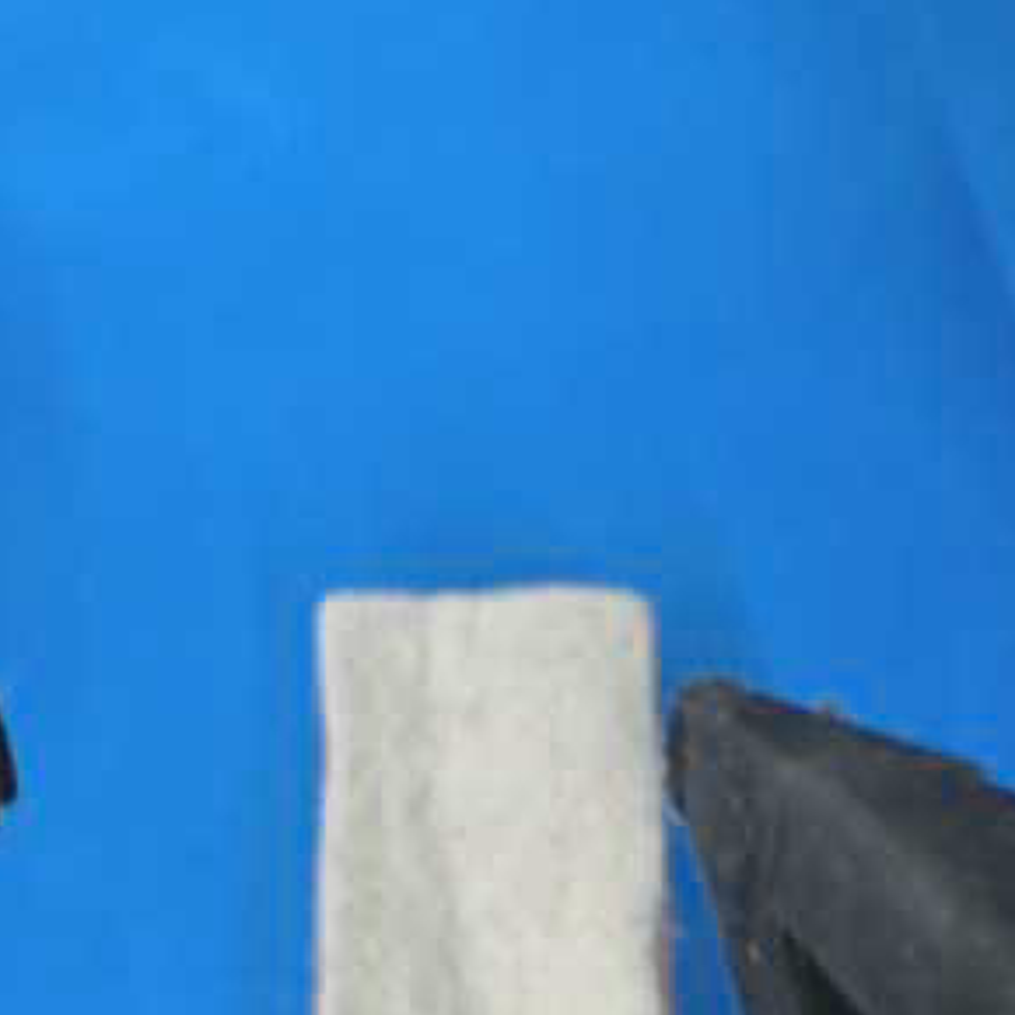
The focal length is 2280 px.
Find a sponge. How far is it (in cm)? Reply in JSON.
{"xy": [495, 936], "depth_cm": 34.8}
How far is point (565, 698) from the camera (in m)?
0.363
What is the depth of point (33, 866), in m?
0.384
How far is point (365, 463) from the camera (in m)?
0.415
